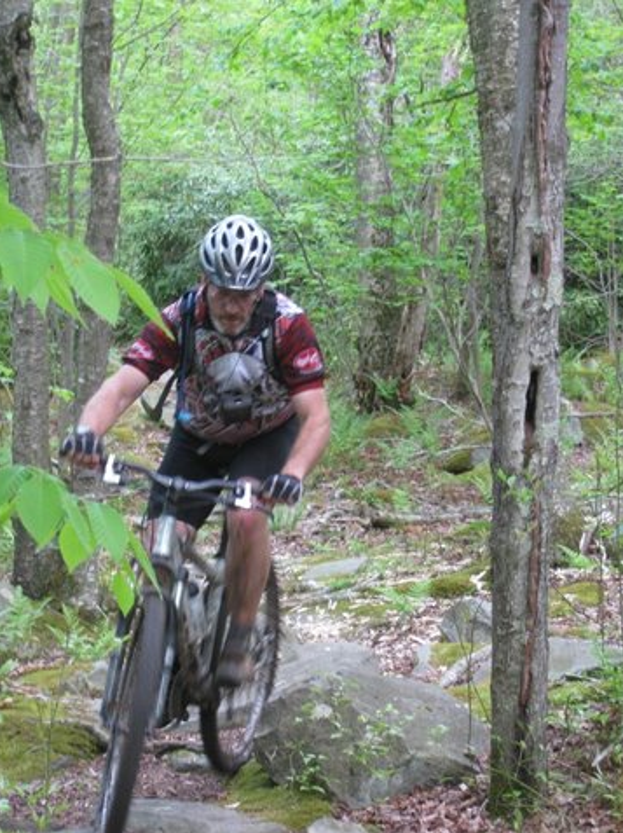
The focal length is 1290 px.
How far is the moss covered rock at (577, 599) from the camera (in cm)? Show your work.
Edges: (549, 603), (600, 592)
Actual size ≈ 33.4 cm
Size in the image = √((600 - 549)² + (603 - 592)²) = 52 px
Distance from the camera = focal length × actual size / size in the image = 1290 × 33.4 / 52 = 828.6 cm
